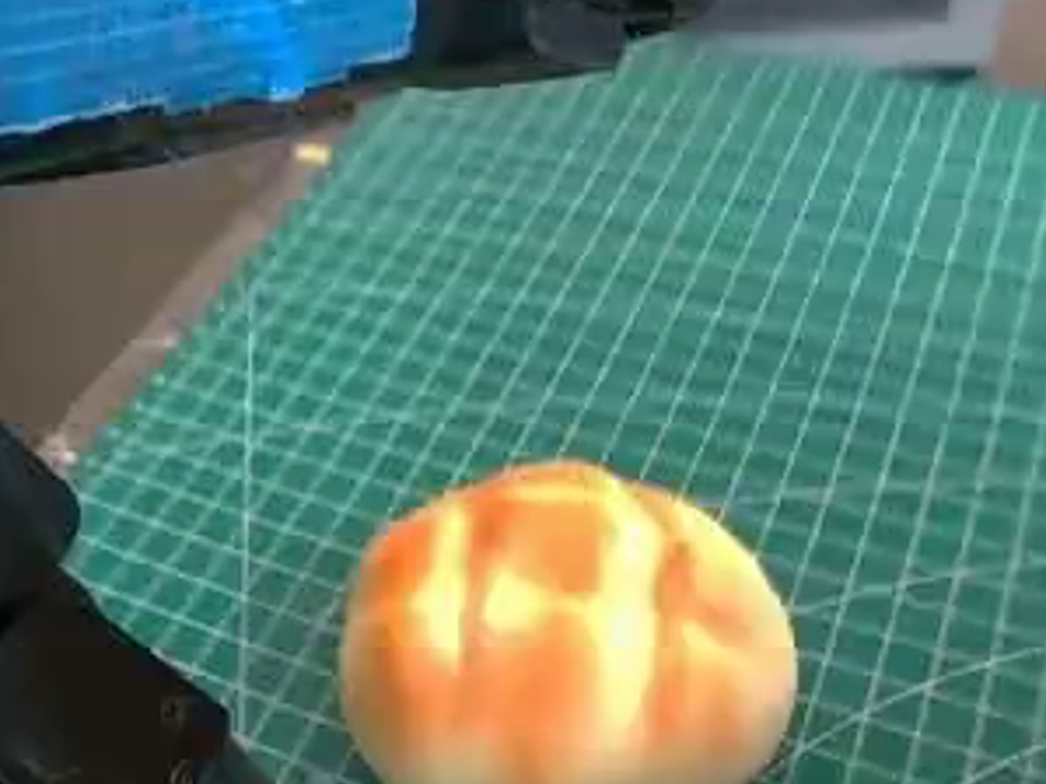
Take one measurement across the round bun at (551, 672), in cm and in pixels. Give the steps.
Real span ≈ 7.4 cm
Endpoints: (364, 766), (761, 567)
Apparent span = √((761 - 364)² + (766 - 567)²) = 444 px
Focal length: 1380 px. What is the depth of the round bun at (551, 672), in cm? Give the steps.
Depth = focal length × real span / apparent span = 1380 × 7.4 / 444 = 23.0 cm
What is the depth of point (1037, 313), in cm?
31.4
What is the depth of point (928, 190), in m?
0.351
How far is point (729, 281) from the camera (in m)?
0.335
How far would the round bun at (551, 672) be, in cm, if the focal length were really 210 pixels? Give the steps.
Depth = focal length × real span / apparent span = 210 × 7.4 / 444 = 3.5 cm
